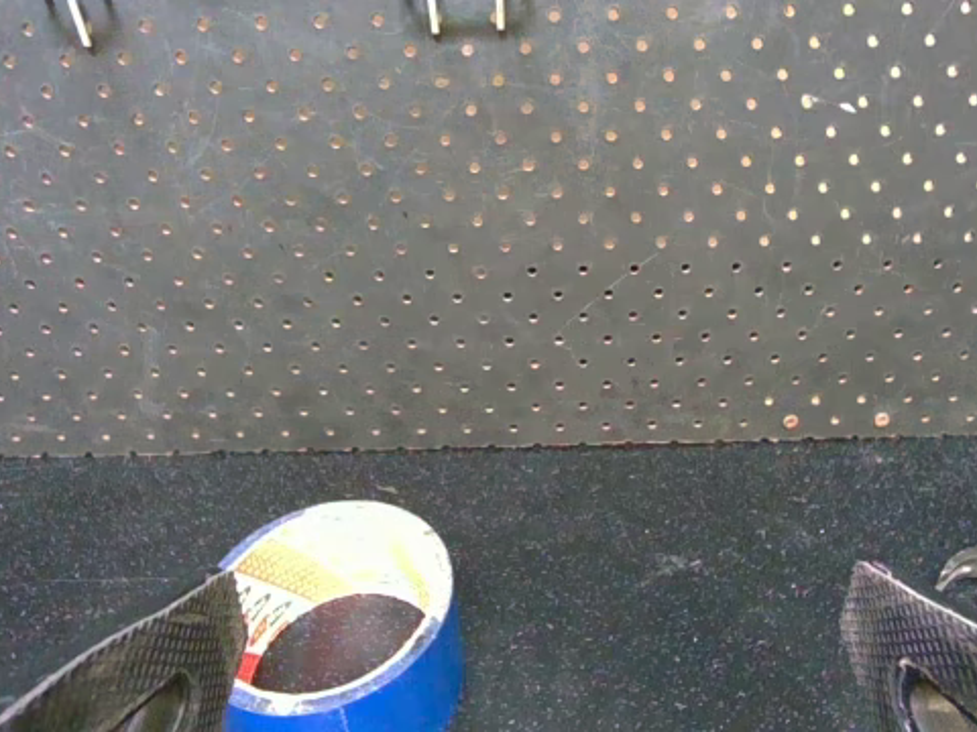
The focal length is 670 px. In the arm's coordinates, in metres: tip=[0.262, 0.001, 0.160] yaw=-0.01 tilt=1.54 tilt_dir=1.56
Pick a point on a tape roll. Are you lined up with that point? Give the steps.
Tape roll: pixel (351, 600)
Spot straight below the gripper: below the picture
Offset right in the picture ≈ -0.090 m
Offset up in the picture ≈ 0.130 m
Picture right, in the arm's axes = (cos(yaw), sin(yaw)) = (cos(-0.01), sin(-0.01)) = (1.000, -0.010)
Picture up, in the arm's axes = (-sin(yaw), cos(yaw)) = (0.010, 1.000)
Move = offset right × picture right + offset up × picture up = -0.090 × (1.000, -0.010) + 0.130 × (0.010, 1.000) = (-0.089, 0.131) m
Target = tip + move = (0.262, 0.001) + (-0.089, 0.131) = (0.173, 0.132) m
Length of the move = √((-0.089)² + 0.131²) = 0.158 m
Lined up (within 0.02 m)? 0.158 ≥ 0.02, so no
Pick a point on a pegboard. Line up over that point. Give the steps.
Pegboard: pixel (292, 226)
Spot straight below the gripper: below the picture
Offset right in the picture ≈ -0.132 m
Offset up in the picture ≈ 0.251 m
Picture right, in the arm's axes = (cos(yaw), sin(yaw)) = (cos(-0.01), sin(-0.01)) = (1.000, -0.010)
Picture up, in the arm's axes = (-sin(yaw), cos(yaw)) = (0.010, 1.000)
Move = offset right × picture right + offset up × picture up = -0.132 × (1.000, -0.010) + 0.251 × (0.010, 1.000) = (-0.129, 0.252) m
Target = tip + move = (0.262, 0.001) + (-0.129, 0.252) = (0.133, 0.253) m
Length of the move = √((-0.129)² + 0.252²) = 0.283 m
Lined up already (within 0.02 m)? 0.283 ≥ 0.02, so no
